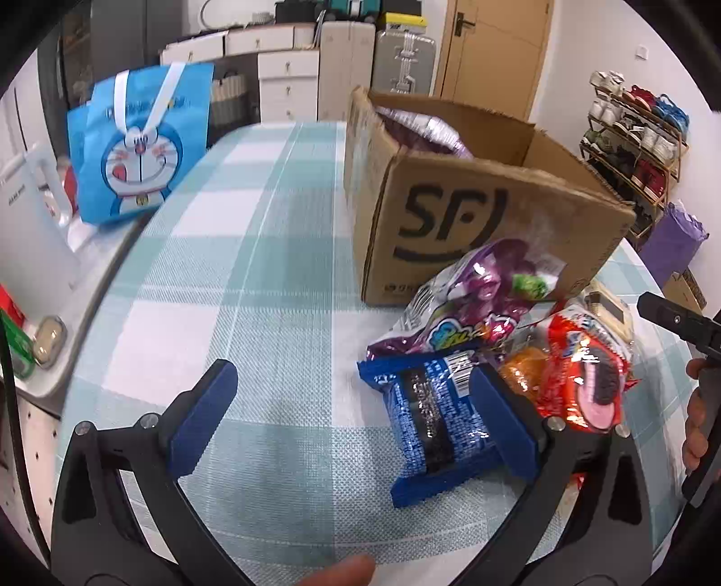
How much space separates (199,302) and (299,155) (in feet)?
0.960

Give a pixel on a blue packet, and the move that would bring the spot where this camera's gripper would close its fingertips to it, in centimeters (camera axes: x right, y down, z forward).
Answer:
(428,415), offset (4.1, 3.6, 0.1)

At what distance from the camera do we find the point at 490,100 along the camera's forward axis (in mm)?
2155

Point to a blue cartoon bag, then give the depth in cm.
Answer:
[140, 144], 35.2 cm

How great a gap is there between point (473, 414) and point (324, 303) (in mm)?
135

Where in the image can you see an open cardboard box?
[487,226]

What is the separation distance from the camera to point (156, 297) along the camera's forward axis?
7.93 inches

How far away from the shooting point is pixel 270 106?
153.9 centimetres

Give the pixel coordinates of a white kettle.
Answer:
(27, 217)

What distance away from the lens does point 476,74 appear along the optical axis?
1.948 meters

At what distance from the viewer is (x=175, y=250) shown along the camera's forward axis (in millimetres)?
241

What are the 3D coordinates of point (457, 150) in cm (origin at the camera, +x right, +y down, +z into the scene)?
(7.3, -9.2, 16.9)

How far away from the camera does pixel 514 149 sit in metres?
0.279

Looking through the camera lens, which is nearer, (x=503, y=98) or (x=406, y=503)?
(x=406, y=503)

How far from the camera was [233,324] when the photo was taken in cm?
19.4

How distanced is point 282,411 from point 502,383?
0.128 meters

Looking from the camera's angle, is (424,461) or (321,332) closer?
(424,461)

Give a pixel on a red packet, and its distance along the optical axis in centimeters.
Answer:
(581,370), 10.7 centimeters

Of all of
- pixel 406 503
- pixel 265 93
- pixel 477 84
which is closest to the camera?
pixel 406 503

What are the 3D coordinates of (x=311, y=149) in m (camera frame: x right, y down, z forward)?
(-0.067, -0.217, 0.414)

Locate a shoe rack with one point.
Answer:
(640, 135)

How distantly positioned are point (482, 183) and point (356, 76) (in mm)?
1805

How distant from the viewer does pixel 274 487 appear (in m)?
0.123
